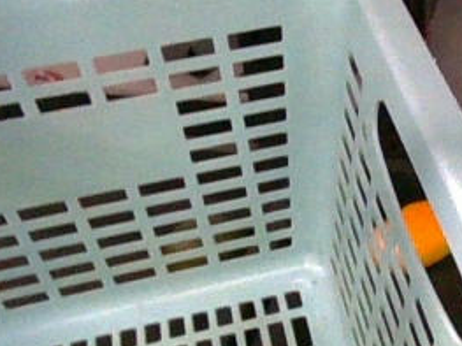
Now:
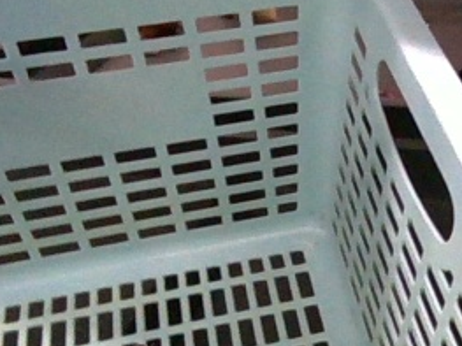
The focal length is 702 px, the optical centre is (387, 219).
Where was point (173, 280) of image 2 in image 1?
[154, 330]
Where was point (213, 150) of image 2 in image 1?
[192, 188]
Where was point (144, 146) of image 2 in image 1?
[113, 189]
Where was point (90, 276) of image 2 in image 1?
[61, 329]
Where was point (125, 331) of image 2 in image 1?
out of view
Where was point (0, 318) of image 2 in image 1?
out of view
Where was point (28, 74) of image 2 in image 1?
out of view
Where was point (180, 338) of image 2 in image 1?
out of view
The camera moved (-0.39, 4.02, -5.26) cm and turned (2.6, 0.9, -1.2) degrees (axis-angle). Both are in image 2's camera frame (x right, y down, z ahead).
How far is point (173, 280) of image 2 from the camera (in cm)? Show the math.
Same point in image 1: (154, 330)
Lens distortion: small
Without the rotation = (154, 330) rotated by (-2.6, -0.9, 1.2) degrees = (137, 358)
Disparity in y = 358 - 280 = 78 px
Pixels from centre = 358 - 219 = 139 px
Depth = (focal length * move down - pixels from centre * move ahead) / disparity = (702 * 4.02 - 139 * (-5.26)) / 78 = (2822.04 - (-731.14)) / 78 = 3553.18 / 78 = 45.6 cm
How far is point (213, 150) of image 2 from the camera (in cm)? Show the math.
Same point in image 1: (192, 188)
Lens distortion: small
Without the rotation = (192, 188) rotated by (-2.6, -0.9, 1.2) degrees = (181, 216)
Disparity in y = 216 - 150 = 66 px
Pixels from centre = 216 - 219 = -3 px
Depth = (focal length * move down - pixels from centre * move ahead) / disparity = (702 * 4.02 - (-3) * (-5.26)) / 66 = (2822.04 - 15.78) / 66 = 2806.26 / 66 = 42.5 cm
